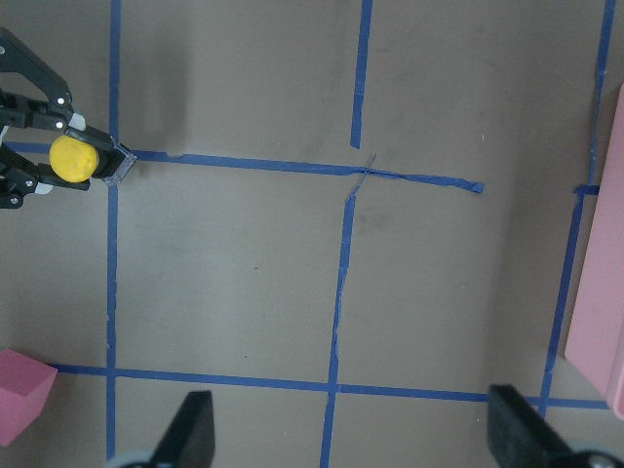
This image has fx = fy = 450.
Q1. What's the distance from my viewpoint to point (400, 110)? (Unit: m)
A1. 0.450 metres from the camera.

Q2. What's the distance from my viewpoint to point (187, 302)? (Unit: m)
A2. 0.482 metres from the camera.

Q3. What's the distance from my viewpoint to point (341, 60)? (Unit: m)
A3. 0.441 metres from the camera.

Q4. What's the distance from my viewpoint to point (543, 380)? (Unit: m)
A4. 0.499 metres from the camera.

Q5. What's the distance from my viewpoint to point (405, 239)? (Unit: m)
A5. 0.472 metres from the camera.

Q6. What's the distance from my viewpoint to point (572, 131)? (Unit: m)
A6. 0.453 metres from the camera.

